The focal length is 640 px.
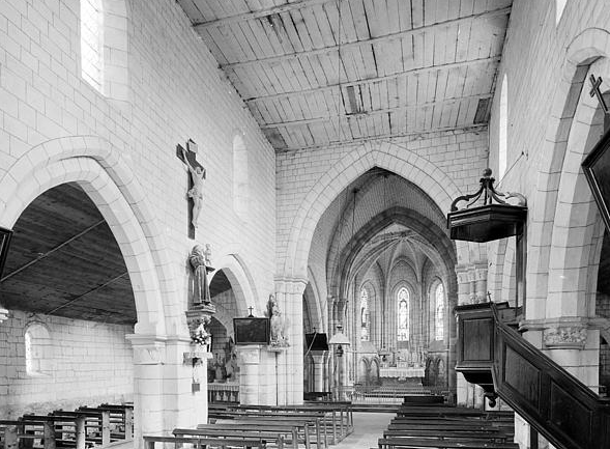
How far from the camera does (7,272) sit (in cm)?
1025

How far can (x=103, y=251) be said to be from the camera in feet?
36.3

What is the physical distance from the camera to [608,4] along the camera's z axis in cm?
484

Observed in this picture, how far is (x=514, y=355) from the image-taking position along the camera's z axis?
6.54 meters

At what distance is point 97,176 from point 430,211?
15.7 m

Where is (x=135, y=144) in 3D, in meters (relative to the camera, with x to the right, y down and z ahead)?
(-2.36, -1.11, 8.84)

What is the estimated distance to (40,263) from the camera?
10.4 m

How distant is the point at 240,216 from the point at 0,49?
7993 mm

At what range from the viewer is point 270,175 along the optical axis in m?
16.2

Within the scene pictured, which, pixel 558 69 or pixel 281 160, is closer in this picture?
pixel 558 69

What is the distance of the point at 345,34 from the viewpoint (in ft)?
38.3

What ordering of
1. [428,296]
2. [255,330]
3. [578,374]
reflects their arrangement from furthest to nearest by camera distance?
1. [428,296]
2. [255,330]
3. [578,374]

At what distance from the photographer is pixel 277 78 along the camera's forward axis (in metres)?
13.4

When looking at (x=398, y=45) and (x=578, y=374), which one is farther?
(x=398, y=45)

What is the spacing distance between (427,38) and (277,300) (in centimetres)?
740

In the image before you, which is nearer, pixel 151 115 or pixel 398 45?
pixel 151 115

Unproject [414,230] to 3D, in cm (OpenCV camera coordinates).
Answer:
(390, 22, 2304)

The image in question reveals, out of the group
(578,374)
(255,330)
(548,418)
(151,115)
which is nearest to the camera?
(548,418)

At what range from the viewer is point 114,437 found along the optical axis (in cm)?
1243

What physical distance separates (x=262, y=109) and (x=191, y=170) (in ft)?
14.3

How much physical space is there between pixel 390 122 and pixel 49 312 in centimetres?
870

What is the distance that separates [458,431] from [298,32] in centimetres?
719

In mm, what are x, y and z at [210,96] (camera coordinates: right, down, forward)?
(-1809, -2445, 12268)
